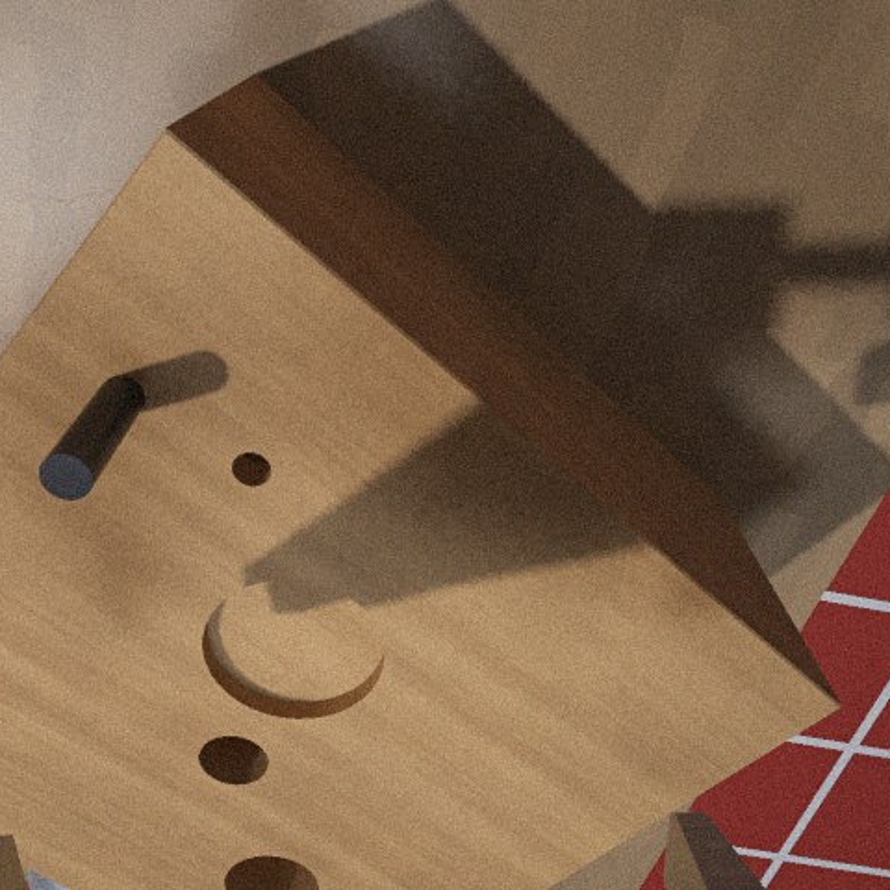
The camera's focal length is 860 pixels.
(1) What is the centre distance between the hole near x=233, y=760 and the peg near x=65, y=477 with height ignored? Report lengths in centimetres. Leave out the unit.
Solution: 9
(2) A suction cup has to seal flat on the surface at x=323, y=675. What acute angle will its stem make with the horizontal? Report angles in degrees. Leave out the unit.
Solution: 90
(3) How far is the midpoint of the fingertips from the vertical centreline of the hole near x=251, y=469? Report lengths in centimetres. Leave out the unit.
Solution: 4
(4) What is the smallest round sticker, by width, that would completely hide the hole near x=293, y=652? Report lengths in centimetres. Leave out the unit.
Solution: 4
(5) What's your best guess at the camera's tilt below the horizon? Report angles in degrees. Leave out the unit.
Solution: 61
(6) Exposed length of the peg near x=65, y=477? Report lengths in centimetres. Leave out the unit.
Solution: 3
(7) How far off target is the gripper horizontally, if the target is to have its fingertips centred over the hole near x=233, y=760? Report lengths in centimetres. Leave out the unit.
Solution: 5
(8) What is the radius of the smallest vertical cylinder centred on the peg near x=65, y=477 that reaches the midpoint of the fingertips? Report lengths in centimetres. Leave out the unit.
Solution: 6
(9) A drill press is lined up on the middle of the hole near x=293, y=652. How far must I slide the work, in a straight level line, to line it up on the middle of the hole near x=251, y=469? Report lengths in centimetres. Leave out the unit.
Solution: 4
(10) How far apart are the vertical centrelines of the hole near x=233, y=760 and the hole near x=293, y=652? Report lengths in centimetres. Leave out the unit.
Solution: 3
